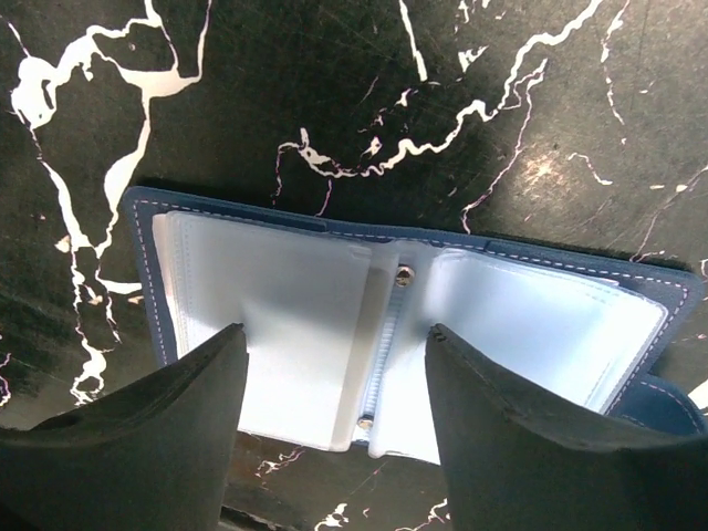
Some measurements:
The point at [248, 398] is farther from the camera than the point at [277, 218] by 3.8 cm.
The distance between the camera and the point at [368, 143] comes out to 11.9 cm.
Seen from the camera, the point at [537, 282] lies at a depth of 13.4 cm.
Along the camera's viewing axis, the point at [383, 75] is 10.9 cm out.
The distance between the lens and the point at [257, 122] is 11.9 cm.
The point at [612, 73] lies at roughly 10.4 cm from the camera.
